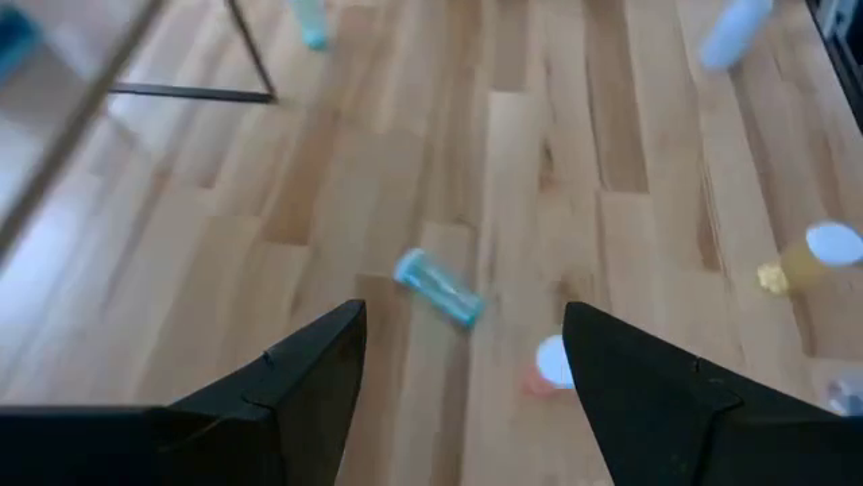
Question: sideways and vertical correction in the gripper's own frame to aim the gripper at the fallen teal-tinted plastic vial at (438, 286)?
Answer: 0.3 in left, then 2.9 in down

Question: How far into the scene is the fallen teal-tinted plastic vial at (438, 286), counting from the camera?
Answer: approximately 11.9 in

